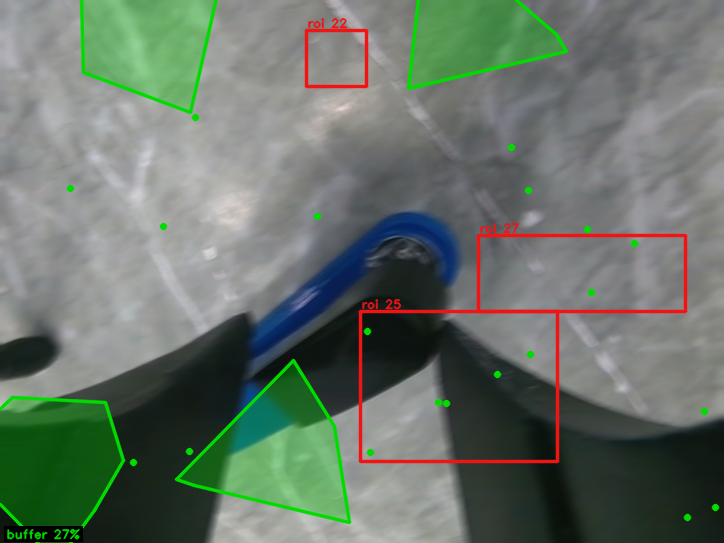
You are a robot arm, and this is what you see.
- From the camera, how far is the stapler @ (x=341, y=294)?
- 0.141 metres
